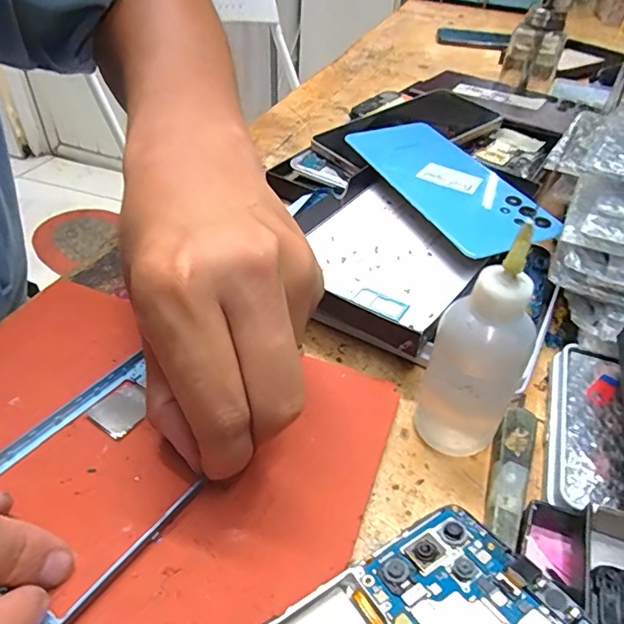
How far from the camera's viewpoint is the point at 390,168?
0.34 metres

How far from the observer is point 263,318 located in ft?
0.53

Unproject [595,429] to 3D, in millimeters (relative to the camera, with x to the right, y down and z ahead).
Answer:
(124, 52, 215)

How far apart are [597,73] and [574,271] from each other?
449 mm

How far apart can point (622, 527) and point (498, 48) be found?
0.72 meters

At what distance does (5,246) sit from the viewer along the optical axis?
287 mm

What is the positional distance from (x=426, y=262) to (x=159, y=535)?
203 millimetres

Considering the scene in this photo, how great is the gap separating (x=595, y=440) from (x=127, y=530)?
7.68 inches

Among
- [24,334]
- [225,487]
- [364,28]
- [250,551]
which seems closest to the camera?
[250,551]

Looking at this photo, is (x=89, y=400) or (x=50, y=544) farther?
(x=89, y=400)

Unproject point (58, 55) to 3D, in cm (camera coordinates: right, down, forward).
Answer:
(-16.4, -16.5, 33.4)

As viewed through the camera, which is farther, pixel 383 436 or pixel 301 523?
pixel 383 436

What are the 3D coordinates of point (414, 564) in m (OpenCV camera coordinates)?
(0.035, 0.085, 0.162)

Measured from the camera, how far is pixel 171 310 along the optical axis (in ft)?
0.49

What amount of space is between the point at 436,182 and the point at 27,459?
0.902 ft

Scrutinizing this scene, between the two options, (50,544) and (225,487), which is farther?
(225,487)

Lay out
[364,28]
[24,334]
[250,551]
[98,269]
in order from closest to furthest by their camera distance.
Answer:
[250,551], [24,334], [98,269], [364,28]

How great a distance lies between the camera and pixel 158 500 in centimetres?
19.1

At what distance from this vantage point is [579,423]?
21.8cm

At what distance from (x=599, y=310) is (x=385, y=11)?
1847mm

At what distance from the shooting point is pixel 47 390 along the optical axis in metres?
0.23

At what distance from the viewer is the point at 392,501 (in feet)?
0.67

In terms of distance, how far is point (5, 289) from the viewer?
0.30 m
